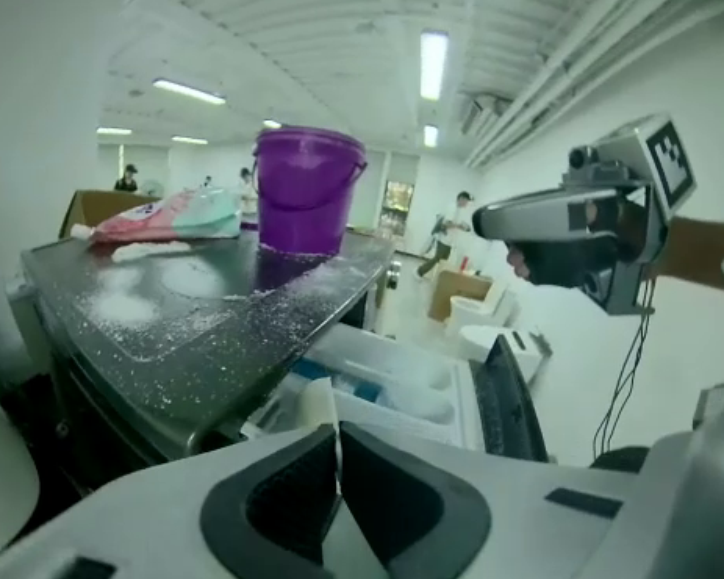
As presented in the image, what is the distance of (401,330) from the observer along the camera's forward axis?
2.495 meters

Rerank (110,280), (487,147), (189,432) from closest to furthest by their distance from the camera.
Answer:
(189,432), (110,280), (487,147)

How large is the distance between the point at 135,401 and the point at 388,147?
582.2 cm

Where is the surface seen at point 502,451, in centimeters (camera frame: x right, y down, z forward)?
(10.0, 10.8, 13.2)

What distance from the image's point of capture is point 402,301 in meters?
3.290

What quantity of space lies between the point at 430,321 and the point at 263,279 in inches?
111.10

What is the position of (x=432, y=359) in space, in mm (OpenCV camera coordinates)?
(73, 70, 233)

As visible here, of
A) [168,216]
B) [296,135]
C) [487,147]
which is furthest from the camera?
[487,147]

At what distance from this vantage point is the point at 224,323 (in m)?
0.134

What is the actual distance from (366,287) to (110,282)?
25.6cm

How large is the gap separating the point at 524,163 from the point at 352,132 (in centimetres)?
339.1

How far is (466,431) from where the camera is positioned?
152mm

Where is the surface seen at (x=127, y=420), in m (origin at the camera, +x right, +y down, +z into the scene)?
(-0.105, 0.059, 0.067)

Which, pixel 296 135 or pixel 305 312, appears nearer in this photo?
pixel 305 312

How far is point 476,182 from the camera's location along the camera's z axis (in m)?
4.662

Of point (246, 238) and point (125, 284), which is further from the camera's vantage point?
point (246, 238)

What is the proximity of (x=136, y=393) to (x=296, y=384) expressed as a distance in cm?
11.5

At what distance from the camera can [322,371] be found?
0.654 feet

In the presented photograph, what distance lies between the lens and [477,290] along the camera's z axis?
2.687 metres

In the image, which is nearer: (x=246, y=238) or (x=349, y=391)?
(x=349, y=391)

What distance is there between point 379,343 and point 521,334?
2023 mm

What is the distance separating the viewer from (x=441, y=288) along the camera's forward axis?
2816mm

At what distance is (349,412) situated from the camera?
16.5cm
